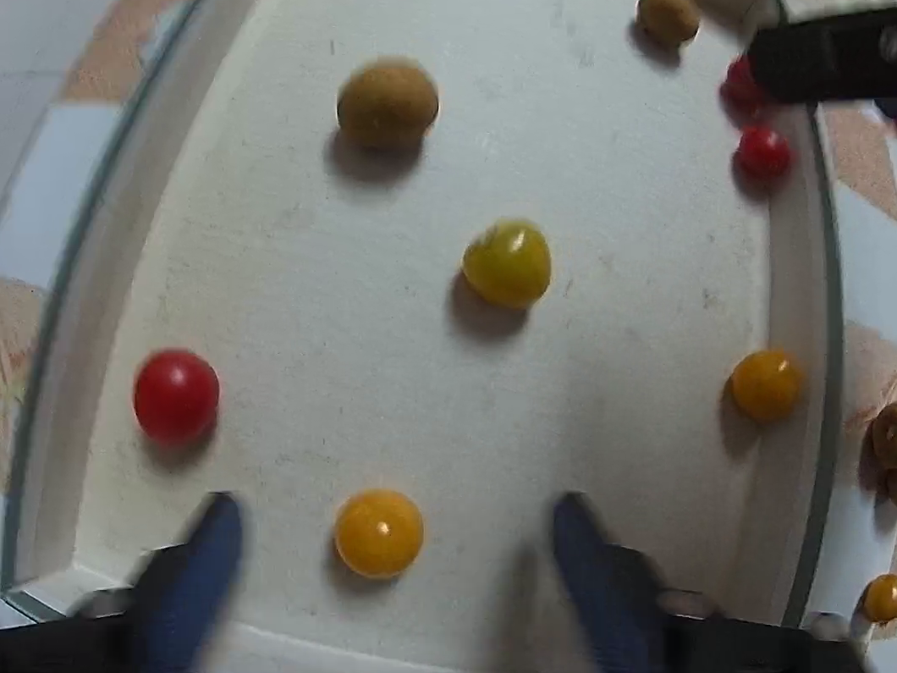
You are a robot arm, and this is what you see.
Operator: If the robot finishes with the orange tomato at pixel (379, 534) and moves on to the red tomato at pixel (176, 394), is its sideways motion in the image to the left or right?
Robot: left
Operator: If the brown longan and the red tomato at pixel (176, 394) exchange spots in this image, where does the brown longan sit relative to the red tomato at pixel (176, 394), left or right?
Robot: left
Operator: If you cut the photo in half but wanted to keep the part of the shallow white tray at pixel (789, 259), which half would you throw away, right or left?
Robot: left
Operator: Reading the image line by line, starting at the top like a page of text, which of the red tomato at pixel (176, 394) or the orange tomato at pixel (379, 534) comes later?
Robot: the orange tomato
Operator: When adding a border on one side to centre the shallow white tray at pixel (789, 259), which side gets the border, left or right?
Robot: right
